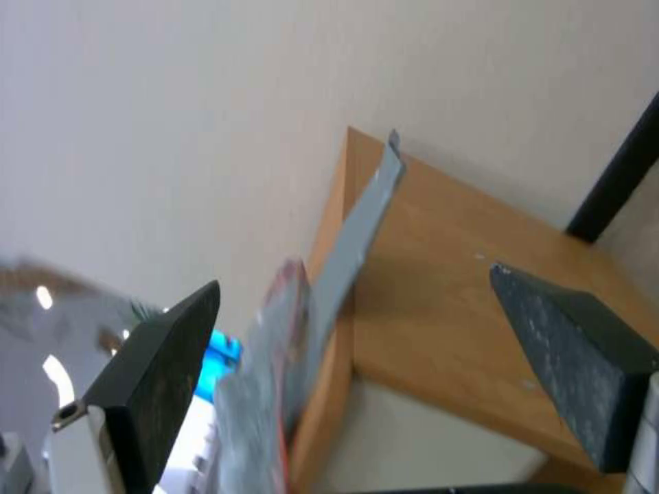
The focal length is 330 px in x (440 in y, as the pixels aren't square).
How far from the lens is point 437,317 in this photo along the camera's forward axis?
27.1cm

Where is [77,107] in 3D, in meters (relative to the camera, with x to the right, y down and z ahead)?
(-0.402, -0.167, 0.524)

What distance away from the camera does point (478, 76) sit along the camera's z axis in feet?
1.595

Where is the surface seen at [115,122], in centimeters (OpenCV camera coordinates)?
(-34.7, -15.1, 53.3)

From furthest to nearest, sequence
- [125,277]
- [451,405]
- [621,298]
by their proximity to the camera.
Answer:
[125,277] > [621,298] > [451,405]

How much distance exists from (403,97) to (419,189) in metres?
0.135

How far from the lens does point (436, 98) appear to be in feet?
1.644

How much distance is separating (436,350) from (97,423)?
220 mm

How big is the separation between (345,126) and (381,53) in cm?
9.3

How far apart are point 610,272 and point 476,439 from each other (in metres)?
0.384

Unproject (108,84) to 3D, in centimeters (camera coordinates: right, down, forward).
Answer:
(-34.3, -18.8, 50.9)

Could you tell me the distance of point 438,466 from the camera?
0.262 meters

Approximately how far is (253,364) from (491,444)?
0.209 meters

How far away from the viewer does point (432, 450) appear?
0.822 ft

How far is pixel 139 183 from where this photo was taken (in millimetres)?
576

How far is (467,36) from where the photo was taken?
466 mm

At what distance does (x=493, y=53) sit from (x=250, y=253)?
0.462 meters

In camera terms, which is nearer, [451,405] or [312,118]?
[451,405]

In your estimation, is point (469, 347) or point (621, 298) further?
point (621, 298)

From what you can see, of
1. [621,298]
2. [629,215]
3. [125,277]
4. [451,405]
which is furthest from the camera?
[125,277]

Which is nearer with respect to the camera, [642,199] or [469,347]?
[469,347]

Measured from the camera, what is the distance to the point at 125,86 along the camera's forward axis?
20.04 inches

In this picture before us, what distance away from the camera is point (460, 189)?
48.2cm
